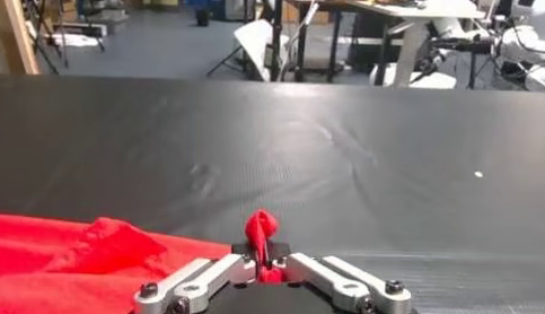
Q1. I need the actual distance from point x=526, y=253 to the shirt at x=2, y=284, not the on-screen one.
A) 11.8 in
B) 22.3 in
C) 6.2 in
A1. A) 11.8 in

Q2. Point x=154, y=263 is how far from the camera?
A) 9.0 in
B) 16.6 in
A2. A) 9.0 in

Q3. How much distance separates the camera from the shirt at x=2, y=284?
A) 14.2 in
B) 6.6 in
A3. B) 6.6 in

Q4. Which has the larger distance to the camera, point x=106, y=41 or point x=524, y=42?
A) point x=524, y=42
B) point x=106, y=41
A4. B) point x=106, y=41

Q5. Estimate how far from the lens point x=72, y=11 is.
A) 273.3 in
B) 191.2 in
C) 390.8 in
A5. B) 191.2 in

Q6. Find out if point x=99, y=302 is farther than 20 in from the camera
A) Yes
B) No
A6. B) No

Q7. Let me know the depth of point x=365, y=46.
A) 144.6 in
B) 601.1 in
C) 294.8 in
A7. A) 144.6 in

